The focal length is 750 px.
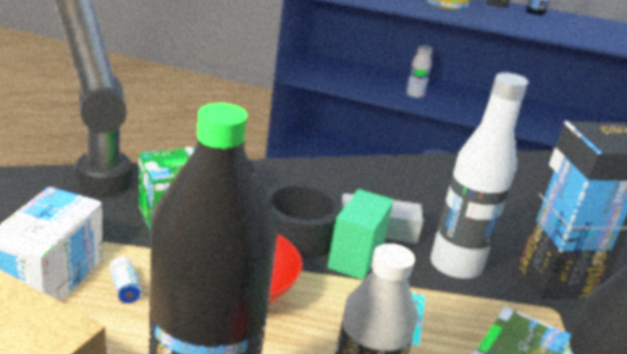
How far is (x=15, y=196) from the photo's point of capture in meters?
0.91

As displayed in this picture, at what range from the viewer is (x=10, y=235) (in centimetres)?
71.1

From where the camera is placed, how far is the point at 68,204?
77.3cm

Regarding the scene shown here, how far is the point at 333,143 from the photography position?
2.10 meters

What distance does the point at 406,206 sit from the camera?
954 mm

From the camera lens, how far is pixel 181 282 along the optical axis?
0.48 meters

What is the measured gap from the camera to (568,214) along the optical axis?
83.3cm

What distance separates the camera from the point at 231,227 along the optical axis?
469 millimetres
